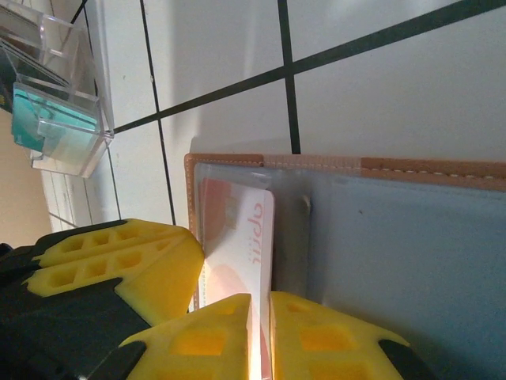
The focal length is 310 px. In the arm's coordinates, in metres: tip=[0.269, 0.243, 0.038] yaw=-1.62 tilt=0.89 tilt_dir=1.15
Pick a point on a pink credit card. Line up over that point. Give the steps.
Pink credit card: at (236, 219)
Where the gripper would land: (302, 287)
Gap right in the image ≈ -0.025 m
Gap up in the image ≈ 0.021 m
Image right, in the arm's axes = (cos(yaw), sin(yaw)) = (cos(-1.62), sin(-1.62)) = (-0.049, -0.999)
Image up, in the arm's axes = (-sin(yaw), cos(yaw)) = (0.999, -0.049)
Move = gap right × image right + gap up × image up = -0.025 × (-0.049, -0.999) + 0.021 × (0.999, -0.049) = (0.022, 0.024) m
Target = tip + move = (0.269, 0.243) + (0.022, 0.024) = (0.291, 0.267) m
Length of the move = √(0.022² + 0.024²) = 0.033 m
Lined up to begin with (within 0.02 m)? 0.033 ≥ 0.02, so no
